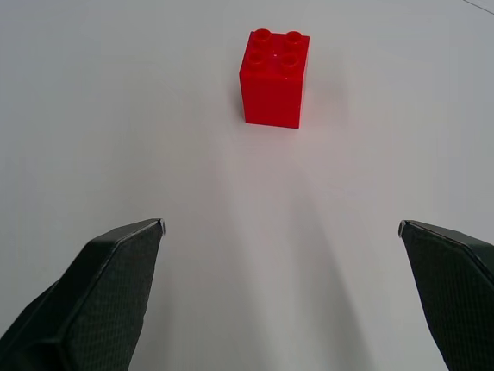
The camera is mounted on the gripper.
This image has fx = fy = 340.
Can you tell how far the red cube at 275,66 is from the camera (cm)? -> 16.2cm
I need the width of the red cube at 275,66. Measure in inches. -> 1.2in
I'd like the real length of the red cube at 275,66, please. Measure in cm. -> 4.6cm
